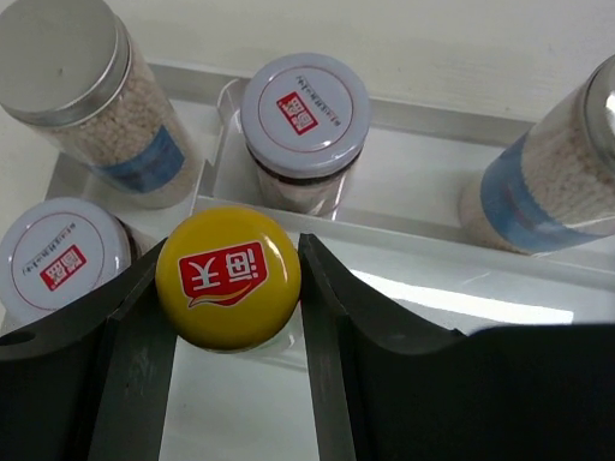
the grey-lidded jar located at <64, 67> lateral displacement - 6.8 centimetres left.
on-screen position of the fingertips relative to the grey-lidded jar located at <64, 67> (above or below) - Below.
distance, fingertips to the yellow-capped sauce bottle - 4.4 centimetres.
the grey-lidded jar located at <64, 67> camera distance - 17.9 centimetres.
